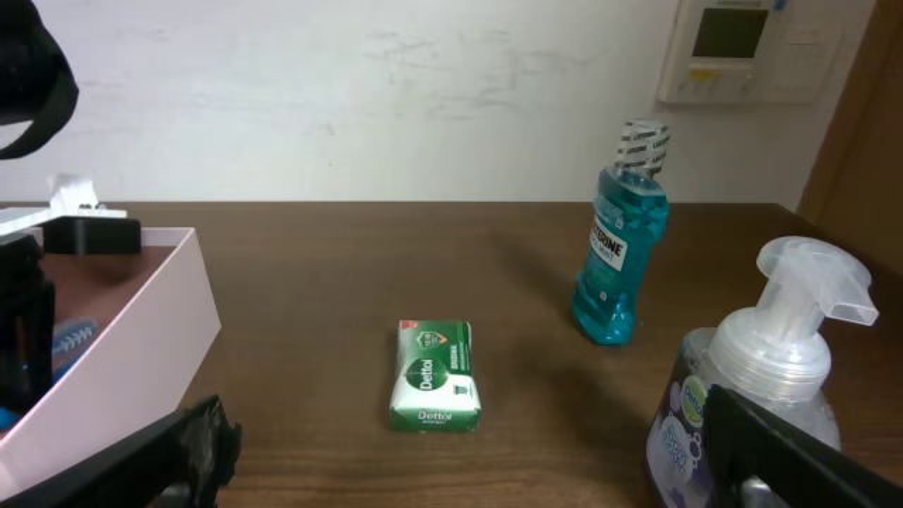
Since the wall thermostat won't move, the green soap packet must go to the right in the image to meet it.
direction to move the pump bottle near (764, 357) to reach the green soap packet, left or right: left
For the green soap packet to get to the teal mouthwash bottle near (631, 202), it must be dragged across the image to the right.
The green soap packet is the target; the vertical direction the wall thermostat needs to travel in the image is down.
